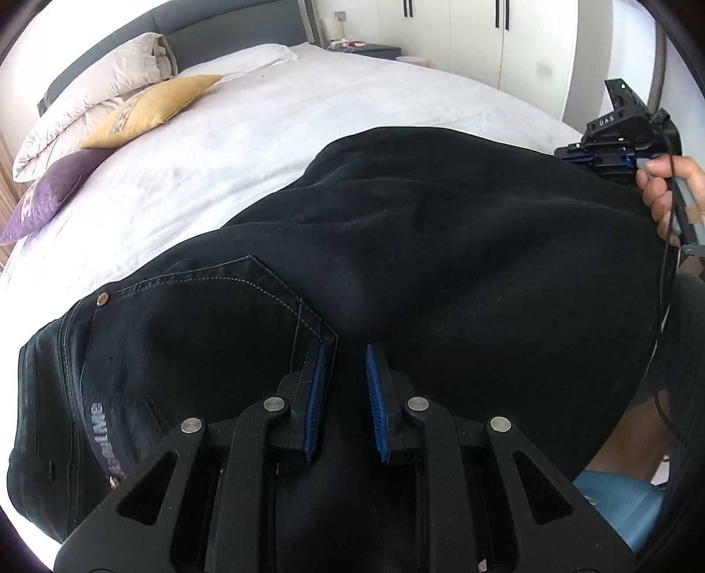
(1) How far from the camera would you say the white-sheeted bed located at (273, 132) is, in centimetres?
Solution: 42 centimetres.
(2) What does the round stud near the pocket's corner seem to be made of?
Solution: Copper-coloured metal
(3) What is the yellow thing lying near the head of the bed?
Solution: A pillow or cushion
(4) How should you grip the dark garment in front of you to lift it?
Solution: Pinch a fold firmly, then lift slowly
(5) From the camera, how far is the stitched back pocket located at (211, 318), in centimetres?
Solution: 15 centimetres.
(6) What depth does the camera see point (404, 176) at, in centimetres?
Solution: 19 centimetres.
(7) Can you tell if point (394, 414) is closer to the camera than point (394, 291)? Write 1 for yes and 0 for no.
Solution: 1
